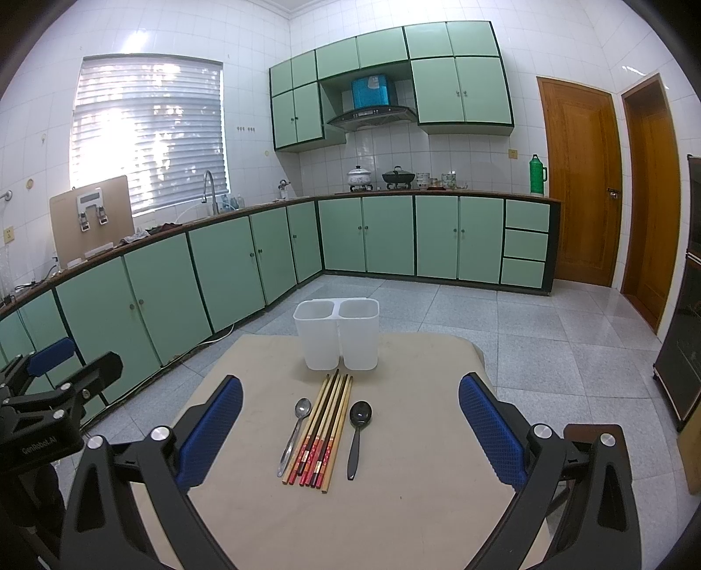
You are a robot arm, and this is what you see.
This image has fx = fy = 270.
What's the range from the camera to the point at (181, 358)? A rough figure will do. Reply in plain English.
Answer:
Maybe 1.4 metres.
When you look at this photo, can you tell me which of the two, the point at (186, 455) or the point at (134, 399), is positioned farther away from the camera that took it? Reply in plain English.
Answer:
The farther one is the point at (134, 399).
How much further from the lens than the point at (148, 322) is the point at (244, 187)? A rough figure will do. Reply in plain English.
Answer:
It's 1.1 metres deeper.
